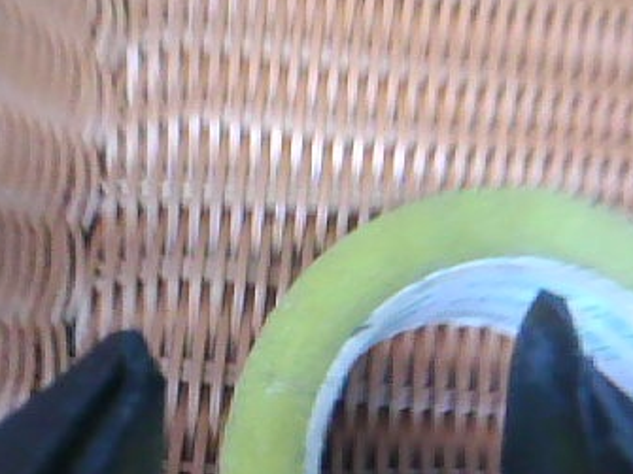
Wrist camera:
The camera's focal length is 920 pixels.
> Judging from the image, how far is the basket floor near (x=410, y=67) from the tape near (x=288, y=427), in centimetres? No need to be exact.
around 12 cm
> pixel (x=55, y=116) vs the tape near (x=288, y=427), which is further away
pixel (x=55, y=116)
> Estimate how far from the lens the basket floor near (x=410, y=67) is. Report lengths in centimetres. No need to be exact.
around 25 cm
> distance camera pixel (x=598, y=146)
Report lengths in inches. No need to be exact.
around 10 in
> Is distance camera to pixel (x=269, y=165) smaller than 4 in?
nope
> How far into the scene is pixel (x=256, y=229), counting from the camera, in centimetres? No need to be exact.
around 23 cm
